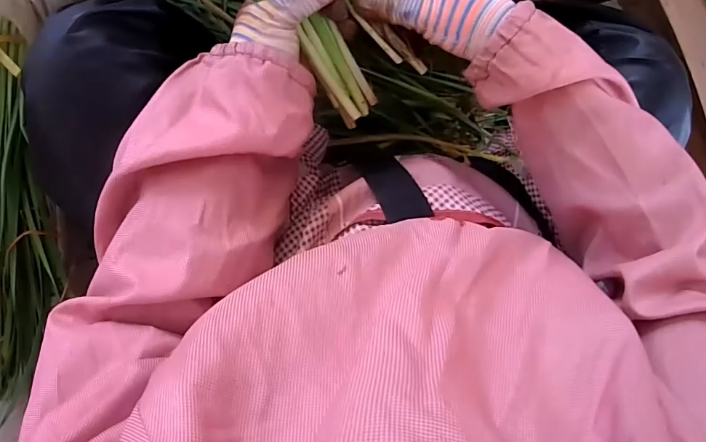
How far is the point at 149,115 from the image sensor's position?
26.5cm

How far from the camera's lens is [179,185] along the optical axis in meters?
0.267

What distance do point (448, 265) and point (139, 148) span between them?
194mm

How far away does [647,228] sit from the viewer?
23.0cm

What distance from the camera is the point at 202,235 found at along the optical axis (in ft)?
0.857

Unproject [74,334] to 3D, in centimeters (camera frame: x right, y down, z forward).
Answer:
(-17.1, 6.6, 22.9)

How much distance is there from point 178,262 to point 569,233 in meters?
0.271

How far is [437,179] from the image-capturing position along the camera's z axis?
32.3 centimetres

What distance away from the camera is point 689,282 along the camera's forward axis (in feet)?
0.656

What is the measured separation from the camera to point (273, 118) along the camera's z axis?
275 mm

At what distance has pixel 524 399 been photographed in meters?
0.167

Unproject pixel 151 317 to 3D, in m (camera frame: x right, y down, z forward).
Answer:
(-0.123, 0.057, 0.248)

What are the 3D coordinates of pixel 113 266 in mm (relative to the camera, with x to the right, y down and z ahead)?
(-150, 26, 251)

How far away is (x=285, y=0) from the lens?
269mm
